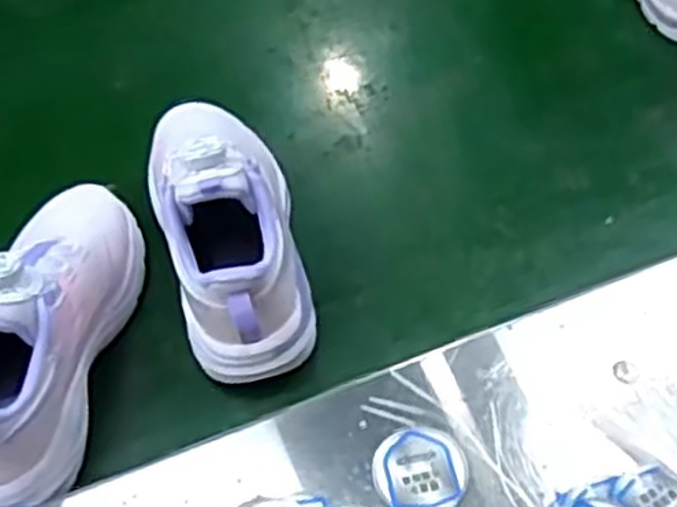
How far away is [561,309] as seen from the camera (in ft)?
1.75

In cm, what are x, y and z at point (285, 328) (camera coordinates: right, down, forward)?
(-3.1, 4.3, 52.5)

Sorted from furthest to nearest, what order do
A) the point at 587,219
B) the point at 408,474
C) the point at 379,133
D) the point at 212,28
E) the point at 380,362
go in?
the point at 212,28, the point at 379,133, the point at 587,219, the point at 380,362, the point at 408,474

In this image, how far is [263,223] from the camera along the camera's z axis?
20.73 inches

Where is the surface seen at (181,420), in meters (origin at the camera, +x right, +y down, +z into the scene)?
(-0.094, 0.100, 0.542)

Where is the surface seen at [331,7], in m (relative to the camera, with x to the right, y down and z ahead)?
(-0.006, -0.210, 0.764)

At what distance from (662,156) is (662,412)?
22.2 cm

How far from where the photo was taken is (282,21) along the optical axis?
0.76 metres

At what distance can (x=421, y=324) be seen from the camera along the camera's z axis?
1.841ft

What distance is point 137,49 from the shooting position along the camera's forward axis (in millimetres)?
742

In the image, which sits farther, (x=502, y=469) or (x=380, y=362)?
(x=380, y=362)

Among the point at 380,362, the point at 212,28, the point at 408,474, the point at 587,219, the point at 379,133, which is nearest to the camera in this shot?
the point at 408,474

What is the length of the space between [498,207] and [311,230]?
128 mm

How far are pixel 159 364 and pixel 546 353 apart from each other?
238 mm

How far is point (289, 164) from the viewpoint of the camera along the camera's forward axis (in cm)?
65.7

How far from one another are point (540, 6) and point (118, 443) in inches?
19.10

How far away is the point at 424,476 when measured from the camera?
0.47m

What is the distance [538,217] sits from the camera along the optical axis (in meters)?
0.61

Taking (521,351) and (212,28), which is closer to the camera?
(521,351)

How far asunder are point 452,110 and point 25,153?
32.4cm

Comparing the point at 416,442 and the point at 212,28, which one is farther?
the point at 212,28

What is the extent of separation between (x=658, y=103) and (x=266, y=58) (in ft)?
1.00

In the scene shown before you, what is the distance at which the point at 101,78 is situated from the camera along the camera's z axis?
72.0 centimetres
